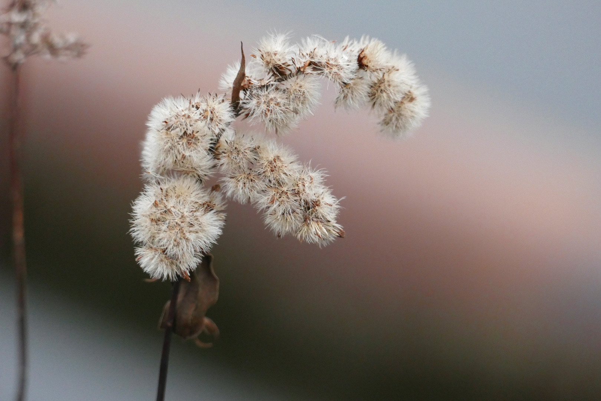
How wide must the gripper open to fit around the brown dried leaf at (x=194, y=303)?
approximately 0.8 cm
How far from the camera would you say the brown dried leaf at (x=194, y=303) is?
approximately 8.5 cm
